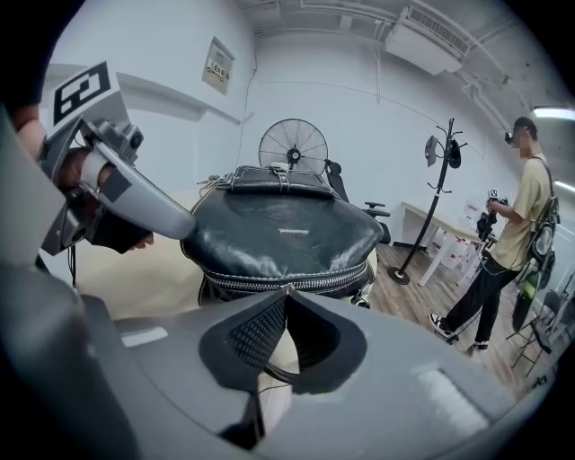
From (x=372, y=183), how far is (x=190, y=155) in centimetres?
217.9

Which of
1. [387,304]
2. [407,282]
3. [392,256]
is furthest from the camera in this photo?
[392,256]

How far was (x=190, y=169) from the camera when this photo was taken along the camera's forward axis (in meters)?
1.14

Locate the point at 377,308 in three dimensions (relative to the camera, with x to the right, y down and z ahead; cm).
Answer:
(75.9, 69.7, 92.0)

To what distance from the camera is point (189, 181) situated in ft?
3.81

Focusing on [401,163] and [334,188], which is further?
[401,163]

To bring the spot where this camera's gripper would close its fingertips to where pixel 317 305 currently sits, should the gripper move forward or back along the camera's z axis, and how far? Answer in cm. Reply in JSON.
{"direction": "back", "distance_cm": 2.9}

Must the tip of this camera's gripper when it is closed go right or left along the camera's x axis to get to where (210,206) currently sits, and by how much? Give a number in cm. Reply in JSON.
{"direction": "left", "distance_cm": 8.9}

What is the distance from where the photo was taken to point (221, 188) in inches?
8.62

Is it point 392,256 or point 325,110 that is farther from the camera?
point 392,256

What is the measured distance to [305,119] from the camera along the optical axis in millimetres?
1479

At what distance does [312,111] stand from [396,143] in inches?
47.58

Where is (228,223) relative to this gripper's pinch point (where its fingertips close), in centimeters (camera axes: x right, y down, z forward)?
(-5.9, -5.6, 3.8)

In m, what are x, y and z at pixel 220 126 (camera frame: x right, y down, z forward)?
(-0.785, -1.168, 1.287)

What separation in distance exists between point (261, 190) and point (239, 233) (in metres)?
0.11

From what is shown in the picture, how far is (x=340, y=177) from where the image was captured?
1533 mm

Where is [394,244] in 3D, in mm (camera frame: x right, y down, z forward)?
(1752, 308, 1881)

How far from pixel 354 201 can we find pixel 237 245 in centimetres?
193.4

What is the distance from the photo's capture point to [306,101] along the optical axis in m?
1.39

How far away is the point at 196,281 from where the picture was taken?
17.2cm

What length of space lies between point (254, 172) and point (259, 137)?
1.79 m

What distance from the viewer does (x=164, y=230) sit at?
0.08m

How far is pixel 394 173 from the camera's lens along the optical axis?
1526 millimetres

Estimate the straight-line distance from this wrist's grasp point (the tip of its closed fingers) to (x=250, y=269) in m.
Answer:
0.03

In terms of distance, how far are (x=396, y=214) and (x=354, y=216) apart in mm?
2165

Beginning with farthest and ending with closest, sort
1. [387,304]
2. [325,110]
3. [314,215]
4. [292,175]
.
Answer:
[325,110] → [387,304] → [292,175] → [314,215]

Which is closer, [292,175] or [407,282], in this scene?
[292,175]
